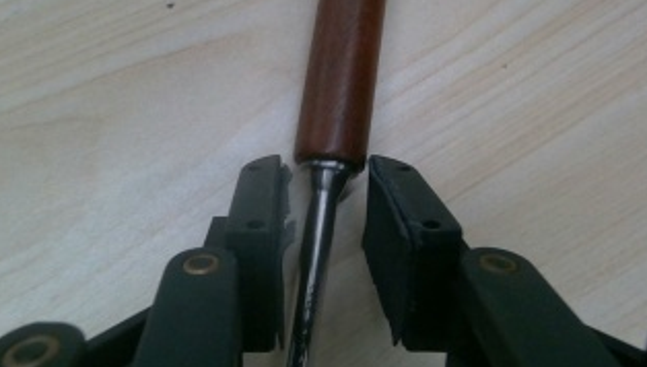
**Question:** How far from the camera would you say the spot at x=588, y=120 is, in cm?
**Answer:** 13.3 cm

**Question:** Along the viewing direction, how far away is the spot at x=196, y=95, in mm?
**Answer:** 117 mm

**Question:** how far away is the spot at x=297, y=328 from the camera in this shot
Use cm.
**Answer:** 9.0 cm

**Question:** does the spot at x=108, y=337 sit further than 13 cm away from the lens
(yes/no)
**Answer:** No

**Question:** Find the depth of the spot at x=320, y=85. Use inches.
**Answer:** 3.8 in

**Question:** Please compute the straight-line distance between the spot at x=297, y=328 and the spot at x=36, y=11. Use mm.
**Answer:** 110 mm

